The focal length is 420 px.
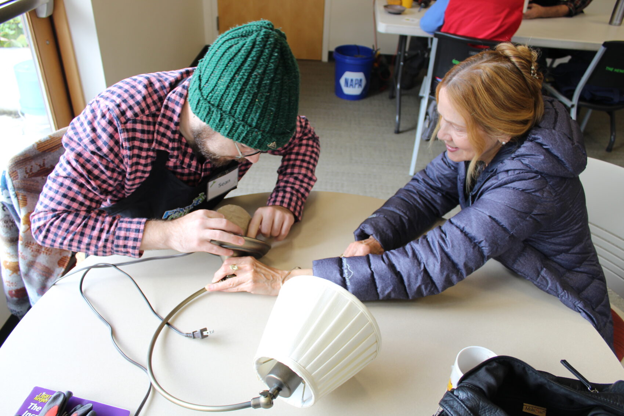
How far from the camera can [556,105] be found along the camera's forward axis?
106 cm

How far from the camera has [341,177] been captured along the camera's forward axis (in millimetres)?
2945

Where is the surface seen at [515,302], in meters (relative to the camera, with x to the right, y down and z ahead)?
(0.49, 0.23, 1.01)

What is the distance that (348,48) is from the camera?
4.19 meters

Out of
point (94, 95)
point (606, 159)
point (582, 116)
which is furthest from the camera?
point (582, 116)

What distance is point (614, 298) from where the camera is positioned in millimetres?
2188

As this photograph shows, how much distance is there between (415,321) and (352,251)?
0.81ft

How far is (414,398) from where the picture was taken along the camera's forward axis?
0.78m

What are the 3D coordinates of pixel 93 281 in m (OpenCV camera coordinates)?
(-0.51, 0.17, 0.98)

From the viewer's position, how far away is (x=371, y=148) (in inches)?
131

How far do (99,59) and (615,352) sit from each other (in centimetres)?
241

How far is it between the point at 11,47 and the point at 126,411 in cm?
184

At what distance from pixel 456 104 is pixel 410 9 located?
8.80 ft

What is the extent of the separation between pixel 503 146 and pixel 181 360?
3.00ft

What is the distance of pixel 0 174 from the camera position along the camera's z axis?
1.13 meters

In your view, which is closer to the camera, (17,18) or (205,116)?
(205,116)

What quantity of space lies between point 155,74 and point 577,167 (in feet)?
3.52

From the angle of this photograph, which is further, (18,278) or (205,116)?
(18,278)

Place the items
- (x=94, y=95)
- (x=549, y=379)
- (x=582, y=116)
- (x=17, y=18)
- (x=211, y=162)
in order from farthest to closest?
1. (x=582, y=116)
2. (x=94, y=95)
3. (x=17, y=18)
4. (x=211, y=162)
5. (x=549, y=379)

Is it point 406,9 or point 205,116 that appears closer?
point 205,116

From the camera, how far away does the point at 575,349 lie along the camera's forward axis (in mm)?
897

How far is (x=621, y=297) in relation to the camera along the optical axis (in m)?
1.42

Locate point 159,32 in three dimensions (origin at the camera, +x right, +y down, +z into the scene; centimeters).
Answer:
(-112, -129, 311)
